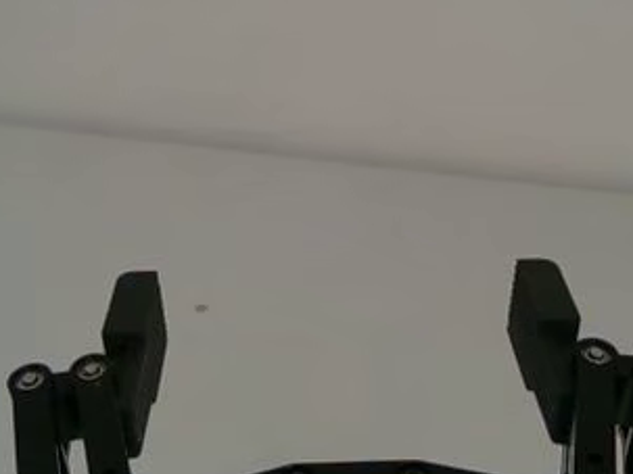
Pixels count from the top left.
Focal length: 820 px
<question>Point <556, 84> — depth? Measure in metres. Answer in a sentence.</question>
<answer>From where the picture was taken, point <556, 84> is about 0.482 metres away.</answer>
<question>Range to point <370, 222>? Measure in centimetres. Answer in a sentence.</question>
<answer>From where the picture was taken, point <370, 222> is about 48.2 centimetres away.</answer>
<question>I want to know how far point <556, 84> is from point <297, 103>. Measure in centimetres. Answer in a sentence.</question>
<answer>In the real scene, point <556, 84> and point <297, 103> are separated by 15.8 centimetres, point to point.</answer>
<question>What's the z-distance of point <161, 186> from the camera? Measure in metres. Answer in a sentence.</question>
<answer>Point <161, 186> is at a depth of 0.502 metres.</answer>
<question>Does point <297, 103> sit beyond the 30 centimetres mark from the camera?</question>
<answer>yes</answer>
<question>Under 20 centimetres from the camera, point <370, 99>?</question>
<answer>no</answer>
